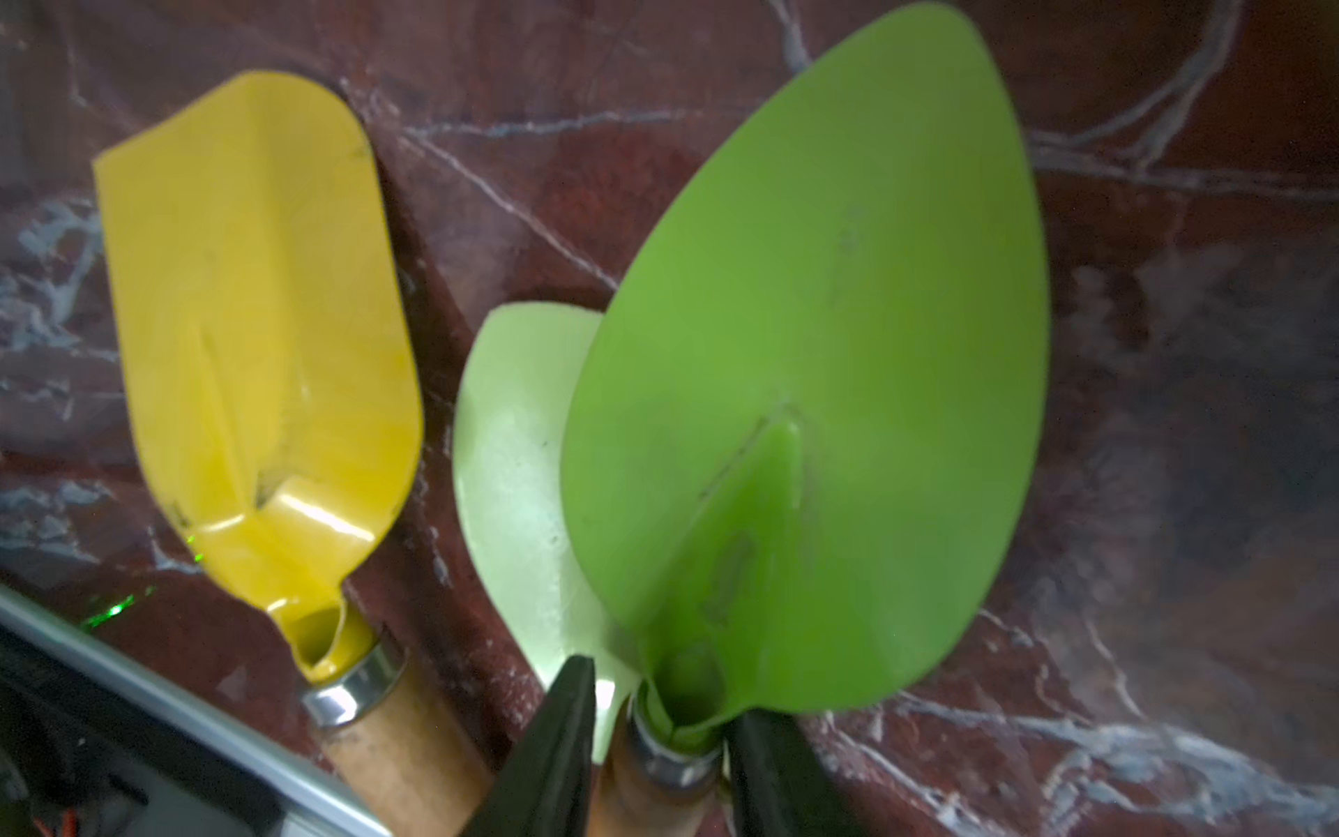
The camera is separated from the yellow scoop by 8.2cm.
Edge to edge, the yellow scoop spans 5.6cm.
Measured from the camera, the paler green trowel is 9.9cm away.
